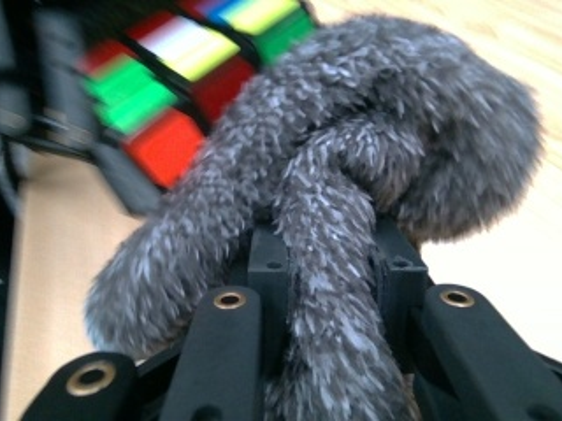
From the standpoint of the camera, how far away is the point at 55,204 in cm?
27.6

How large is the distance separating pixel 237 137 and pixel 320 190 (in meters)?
0.022

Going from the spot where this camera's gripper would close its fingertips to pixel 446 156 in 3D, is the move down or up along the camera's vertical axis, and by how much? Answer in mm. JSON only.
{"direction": "up", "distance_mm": 19}

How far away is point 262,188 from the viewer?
0.087m

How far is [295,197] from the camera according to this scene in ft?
0.276

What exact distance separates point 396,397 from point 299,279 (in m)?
0.027

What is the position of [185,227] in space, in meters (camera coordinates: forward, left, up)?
(0.085, 0.021, -0.004)

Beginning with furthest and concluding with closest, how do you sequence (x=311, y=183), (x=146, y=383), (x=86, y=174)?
(x=86, y=174), (x=311, y=183), (x=146, y=383)

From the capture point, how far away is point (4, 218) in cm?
42.1

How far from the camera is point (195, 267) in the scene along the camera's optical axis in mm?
84

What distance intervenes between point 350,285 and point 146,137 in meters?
0.081

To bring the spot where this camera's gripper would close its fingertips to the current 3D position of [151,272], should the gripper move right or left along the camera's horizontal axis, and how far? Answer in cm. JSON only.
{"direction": "left", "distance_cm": 3.9}

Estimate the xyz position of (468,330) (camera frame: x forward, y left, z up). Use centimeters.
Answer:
(6.0, -3.0, -1.9)

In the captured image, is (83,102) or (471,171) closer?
(471,171)

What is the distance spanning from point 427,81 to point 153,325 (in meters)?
0.079

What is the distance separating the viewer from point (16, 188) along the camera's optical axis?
0.962 ft

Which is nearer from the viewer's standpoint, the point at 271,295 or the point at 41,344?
the point at 271,295

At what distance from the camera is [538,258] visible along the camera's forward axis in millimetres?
195

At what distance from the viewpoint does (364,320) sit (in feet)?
0.233

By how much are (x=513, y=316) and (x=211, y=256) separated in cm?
16.2

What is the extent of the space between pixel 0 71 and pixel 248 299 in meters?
0.111

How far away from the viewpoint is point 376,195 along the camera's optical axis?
3.47 inches

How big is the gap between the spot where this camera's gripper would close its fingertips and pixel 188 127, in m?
0.052

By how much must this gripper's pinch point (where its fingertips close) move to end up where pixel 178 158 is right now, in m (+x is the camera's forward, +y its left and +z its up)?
(0.010, 0.043, 0.023)

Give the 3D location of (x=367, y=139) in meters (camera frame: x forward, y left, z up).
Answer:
(0.084, -0.019, 0.016)

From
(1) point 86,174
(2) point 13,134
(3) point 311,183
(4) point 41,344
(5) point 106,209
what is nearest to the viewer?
(3) point 311,183

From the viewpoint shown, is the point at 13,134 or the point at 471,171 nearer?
the point at 471,171
